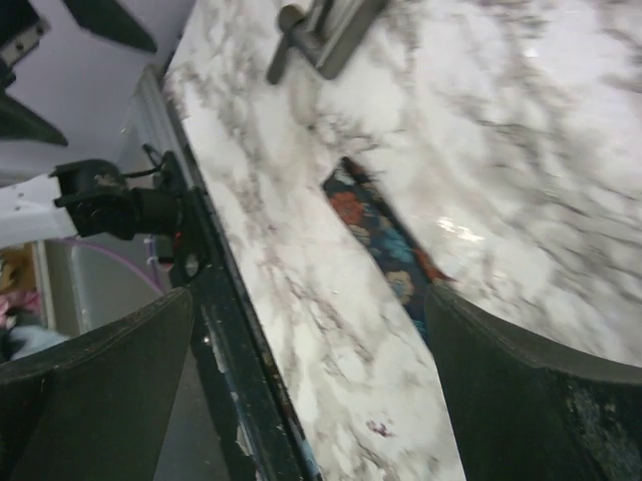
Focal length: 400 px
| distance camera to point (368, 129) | 33.2 centimetres. |
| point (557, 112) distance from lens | 23.3 centimetres. |
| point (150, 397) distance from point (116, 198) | 41.1 centimetres. |
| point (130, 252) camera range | 68.9 centimetres. |
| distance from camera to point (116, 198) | 45.9 centimetres. |
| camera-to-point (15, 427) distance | 6.3 centimetres. |
